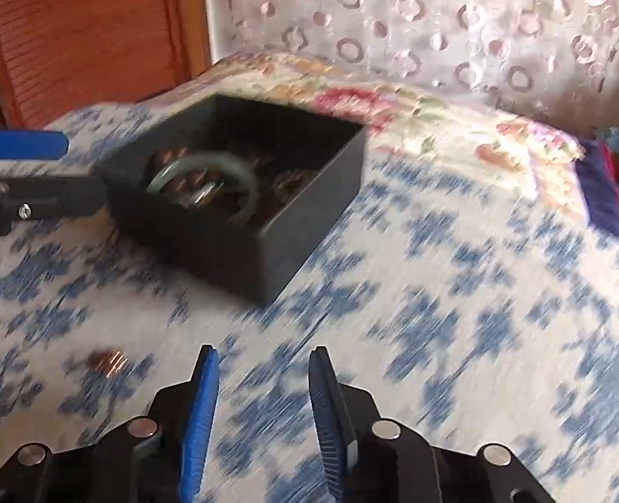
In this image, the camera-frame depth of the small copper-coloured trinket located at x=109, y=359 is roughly 6.3 in.
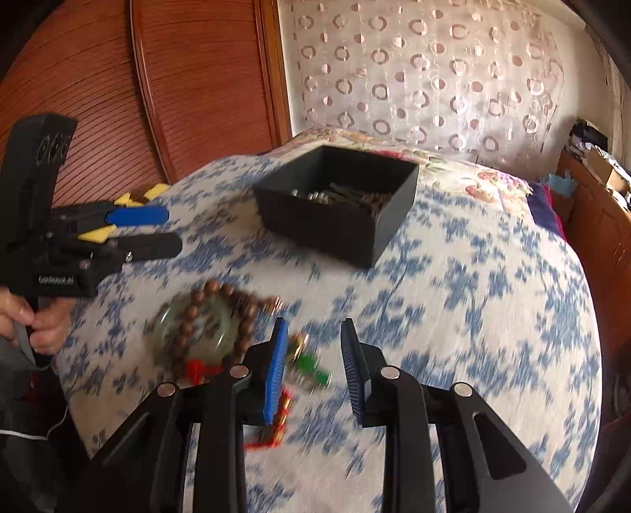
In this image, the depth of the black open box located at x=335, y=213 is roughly 7.2 in.
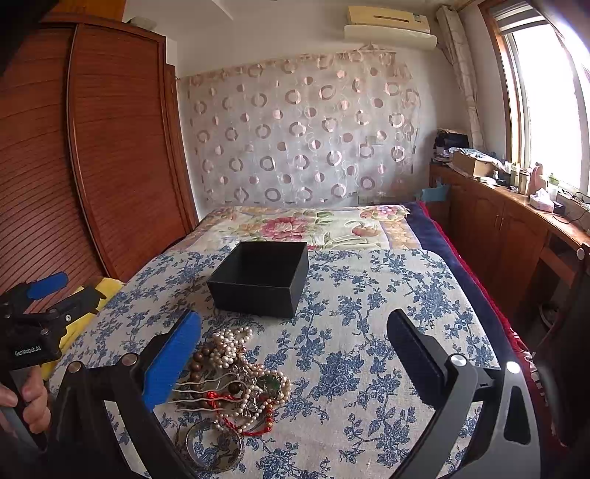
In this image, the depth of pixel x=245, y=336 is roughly 11.1 in.
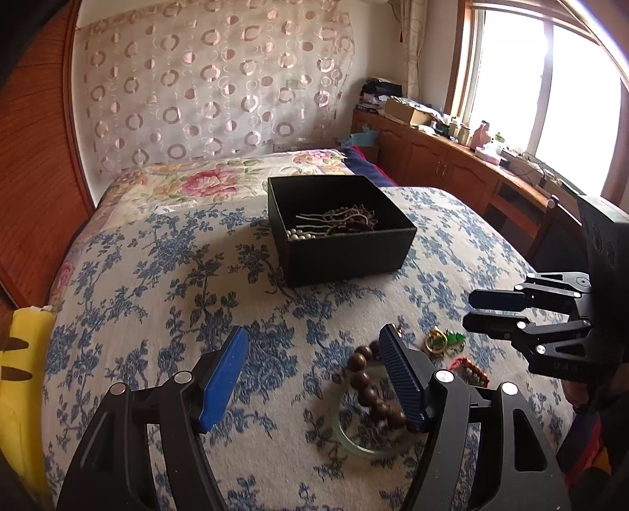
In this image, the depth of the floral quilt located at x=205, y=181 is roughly 39.9 in.
